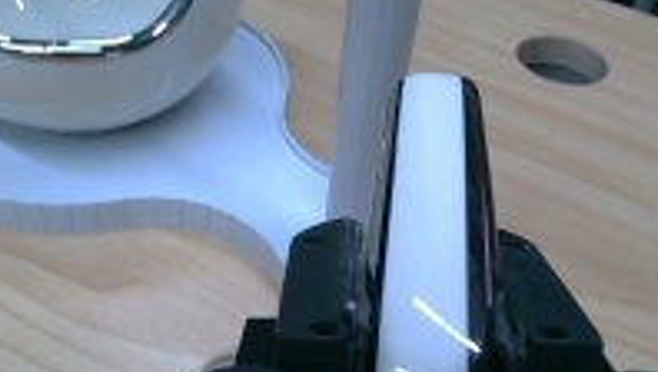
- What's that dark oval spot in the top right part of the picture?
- a round hole in the surface
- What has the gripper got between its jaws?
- a slim white object with dark, glossy sides
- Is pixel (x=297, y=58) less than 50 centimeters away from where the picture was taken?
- yes
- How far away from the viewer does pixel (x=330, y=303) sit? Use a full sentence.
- The range from the camera to pixel (x=330, y=303) is 8.3 centimeters.
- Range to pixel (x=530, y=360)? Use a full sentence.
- From the lens, pixel (x=530, y=360) is about 7.3 centimeters away.
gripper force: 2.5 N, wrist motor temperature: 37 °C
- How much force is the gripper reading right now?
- 2.5 N
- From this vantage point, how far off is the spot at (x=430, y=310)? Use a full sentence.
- Looking through the camera, the spot at (x=430, y=310) is about 8.2 centimeters away.
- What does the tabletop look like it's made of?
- It looks like it's made of light-coloured wood.
